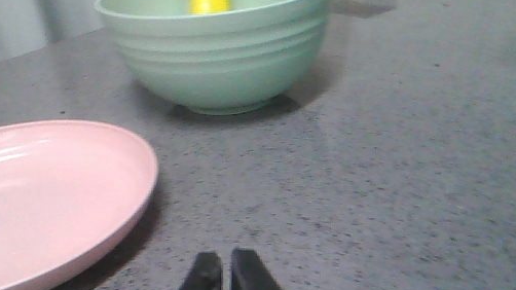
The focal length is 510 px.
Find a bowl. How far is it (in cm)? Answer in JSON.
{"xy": [215, 64], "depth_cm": 35.8}
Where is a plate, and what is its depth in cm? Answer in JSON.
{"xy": [5, 211], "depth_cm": 32.8}
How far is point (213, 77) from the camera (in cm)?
36.6
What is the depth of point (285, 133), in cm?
39.5
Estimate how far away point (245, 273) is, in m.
0.099
